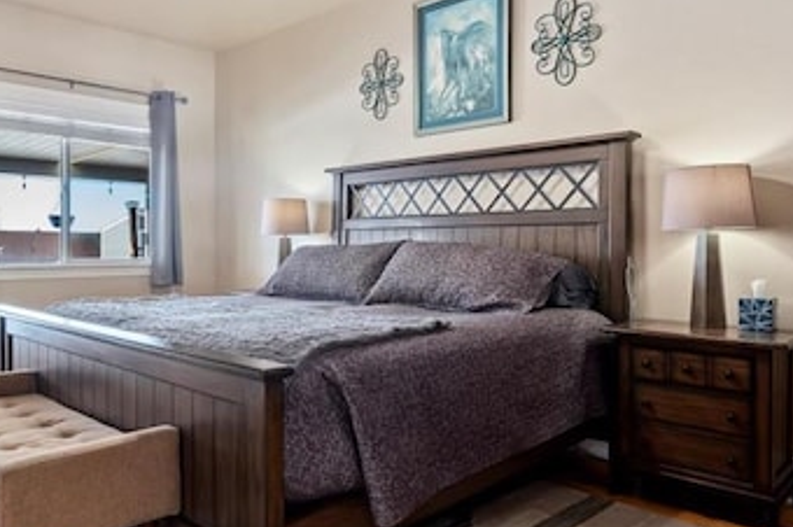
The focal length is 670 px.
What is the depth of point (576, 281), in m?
3.092
